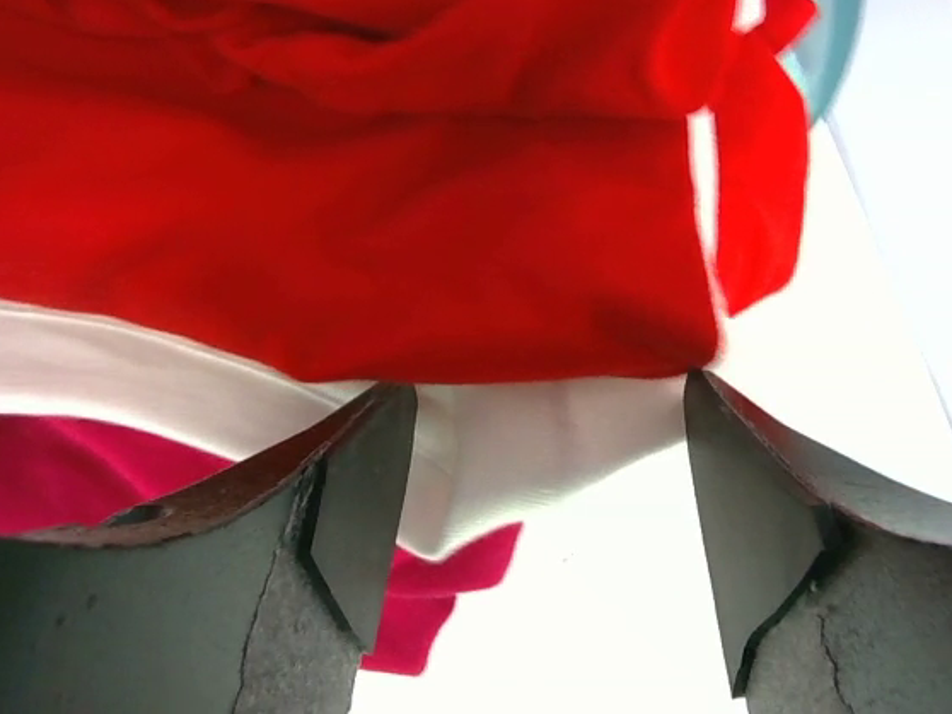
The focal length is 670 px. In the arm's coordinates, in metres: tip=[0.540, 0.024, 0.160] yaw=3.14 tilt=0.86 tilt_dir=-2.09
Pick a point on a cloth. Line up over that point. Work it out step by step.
Cloth: pixel (69, 470)
Where the gripper would land: (546, 390)
Error right in the picture ≈ -0.095 m
Error up in the picture ≈ -0.017 m
Picture right, in the arm's axes = (cos(yaw), sin(yaw)) = (cos(3.14), sin(3.14)) = (-1.000, 0.002)
Picture up, in the arm's axes = (-sin(yaw), cos(yaw)) = (-0.002, -1.000)
Move = error right · picture right + error up · picture up = -0.095 · (-1.000, 0.002) + (-0.017) · (-0.002, -1.000) = (0.095, 0.017) m
Goal = tip + move = (0.540, 0.024) + (0.095, 0.017) = (0.635, 0.041) m
Distance to move = √(0.095² + 0.017²) = 0.097 m
Already lined up (within 0.02 m)? 0.097 ≥ 0.02, so no
